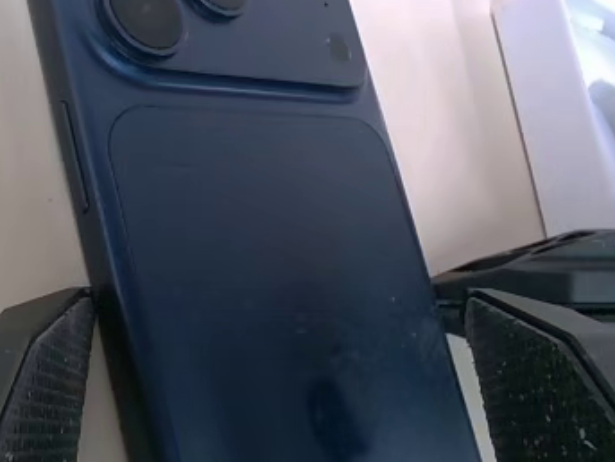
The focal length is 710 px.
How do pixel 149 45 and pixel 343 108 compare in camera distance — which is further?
pixel 343 108

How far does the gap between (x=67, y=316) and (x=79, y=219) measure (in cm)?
2.3

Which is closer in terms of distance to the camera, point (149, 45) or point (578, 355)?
point (578, 355)

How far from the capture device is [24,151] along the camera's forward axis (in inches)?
3.97

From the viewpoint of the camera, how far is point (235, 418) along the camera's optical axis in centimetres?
10.2

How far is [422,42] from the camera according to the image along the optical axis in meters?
0.20

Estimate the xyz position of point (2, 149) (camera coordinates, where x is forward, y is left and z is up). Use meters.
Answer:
(0.099, 0.044, 0.012)

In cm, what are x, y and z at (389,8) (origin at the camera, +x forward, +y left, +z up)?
(19.1, -2.1, 5.9)

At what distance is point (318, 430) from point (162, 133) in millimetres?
53

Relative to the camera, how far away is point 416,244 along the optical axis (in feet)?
0.49

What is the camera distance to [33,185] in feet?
0.33

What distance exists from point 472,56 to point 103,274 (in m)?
0.15

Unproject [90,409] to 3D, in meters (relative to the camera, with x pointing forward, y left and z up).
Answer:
(0.095, 0.030, -0.025)

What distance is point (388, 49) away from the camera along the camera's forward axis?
0.603 ft

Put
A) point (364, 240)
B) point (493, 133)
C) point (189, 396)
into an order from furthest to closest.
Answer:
point (493, 133) > point (364, 240) > point (189, 396)

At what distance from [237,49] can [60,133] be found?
0.04 metres

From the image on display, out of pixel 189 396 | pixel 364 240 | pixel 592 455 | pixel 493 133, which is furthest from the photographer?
pixel 493 133

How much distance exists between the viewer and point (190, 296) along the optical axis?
0.10 metres

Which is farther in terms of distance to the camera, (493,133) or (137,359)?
(493,133)

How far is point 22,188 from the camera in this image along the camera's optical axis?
0.10m

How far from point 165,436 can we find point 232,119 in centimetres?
5.5

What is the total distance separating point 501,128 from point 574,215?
33mm

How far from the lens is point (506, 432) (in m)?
0.09
